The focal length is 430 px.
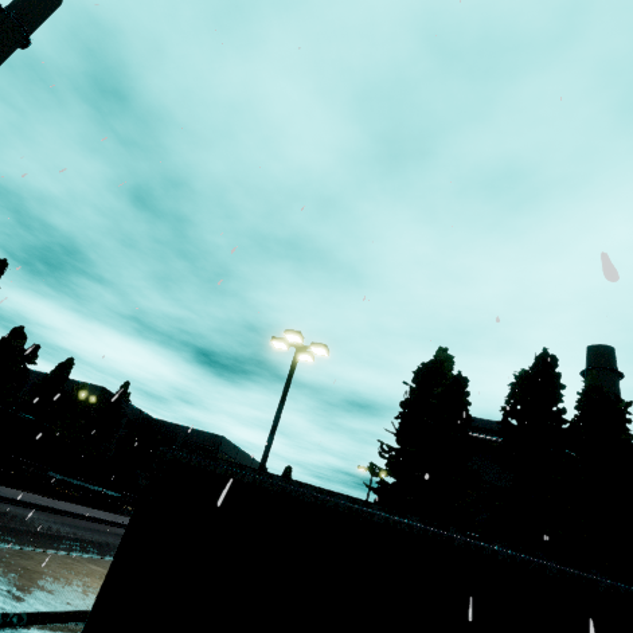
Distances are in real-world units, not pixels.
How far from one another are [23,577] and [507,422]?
60.8ft

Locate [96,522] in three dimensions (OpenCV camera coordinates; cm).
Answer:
(-1638, 1530, 3137)

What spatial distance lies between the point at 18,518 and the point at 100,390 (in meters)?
53.1

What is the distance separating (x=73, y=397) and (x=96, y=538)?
45796 millimetres

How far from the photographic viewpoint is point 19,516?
71.4 feet

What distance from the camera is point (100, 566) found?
1564 cm

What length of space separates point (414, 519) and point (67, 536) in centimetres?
2262

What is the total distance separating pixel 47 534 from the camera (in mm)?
19828

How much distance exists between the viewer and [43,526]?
71.0 feet

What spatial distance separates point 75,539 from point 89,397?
97.7 feet

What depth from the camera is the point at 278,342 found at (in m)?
18.0

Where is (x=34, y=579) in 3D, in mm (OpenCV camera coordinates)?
(-7408, 6924, 11030)

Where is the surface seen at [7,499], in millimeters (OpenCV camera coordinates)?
(-18585, 11039, 24950)

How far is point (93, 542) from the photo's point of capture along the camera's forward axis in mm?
22356

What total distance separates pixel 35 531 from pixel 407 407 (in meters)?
19.9

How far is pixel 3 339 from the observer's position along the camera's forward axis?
57804mm

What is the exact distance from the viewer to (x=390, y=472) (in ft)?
79.5

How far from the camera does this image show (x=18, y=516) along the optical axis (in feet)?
70.9
